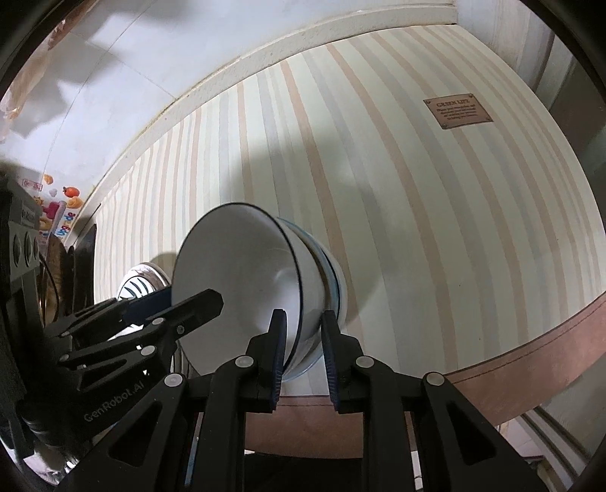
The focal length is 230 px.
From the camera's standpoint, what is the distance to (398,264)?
0.19 m

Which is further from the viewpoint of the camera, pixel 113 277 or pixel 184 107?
pixel 113 277

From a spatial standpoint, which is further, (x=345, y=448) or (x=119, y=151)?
(x=119, y=151)

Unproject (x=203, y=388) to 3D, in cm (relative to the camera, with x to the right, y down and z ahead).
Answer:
(-3.3, 4.4, 6.5)

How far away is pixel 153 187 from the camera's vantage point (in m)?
0.36

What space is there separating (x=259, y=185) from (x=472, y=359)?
281 mm

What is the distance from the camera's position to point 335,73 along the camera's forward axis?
0.24 m

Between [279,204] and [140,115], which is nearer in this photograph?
[279,204]

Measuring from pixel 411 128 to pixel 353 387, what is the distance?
23.9cm

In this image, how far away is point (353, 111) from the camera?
22.6cm

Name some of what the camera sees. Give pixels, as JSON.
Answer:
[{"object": "bowl", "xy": [335, 280]}]

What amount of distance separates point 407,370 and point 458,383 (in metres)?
0.05

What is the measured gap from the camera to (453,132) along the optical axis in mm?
180

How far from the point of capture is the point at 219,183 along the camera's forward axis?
28.5cm

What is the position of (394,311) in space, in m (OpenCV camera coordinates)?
(0.078, 0.046, 0.186)

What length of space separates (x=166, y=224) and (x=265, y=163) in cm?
18.7

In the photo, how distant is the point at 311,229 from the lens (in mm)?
225

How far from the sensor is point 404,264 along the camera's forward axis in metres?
0.19
